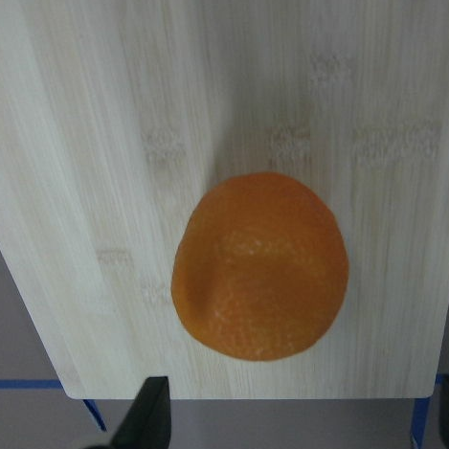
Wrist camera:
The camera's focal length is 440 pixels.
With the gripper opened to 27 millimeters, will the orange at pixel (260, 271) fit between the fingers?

no

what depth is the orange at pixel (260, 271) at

~153 millimeters

